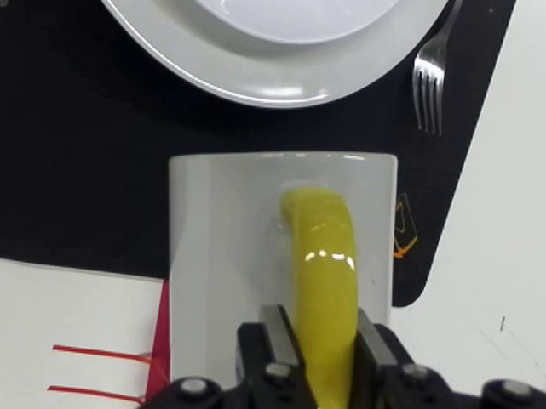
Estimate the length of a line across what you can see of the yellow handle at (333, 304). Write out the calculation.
Real size ≈ 1.6 cm
Edge pixels: (296, 309), (357, 302)
Apparent size = sqrt((357 - 296)^2 + (309 - 302)^2) = 61 px
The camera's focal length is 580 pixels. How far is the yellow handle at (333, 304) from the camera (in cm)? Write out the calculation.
Distance = focal length * real size / apparent size = 580 * 1.6 / 61 = 15.2 cm
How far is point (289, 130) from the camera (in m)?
0.338
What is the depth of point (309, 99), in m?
0.308
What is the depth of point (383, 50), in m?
0.319
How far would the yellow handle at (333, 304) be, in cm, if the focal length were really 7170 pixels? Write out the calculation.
Distance = focal length * real size / apparent size = 7170 * 1.6 / 61 = 188.1 cm
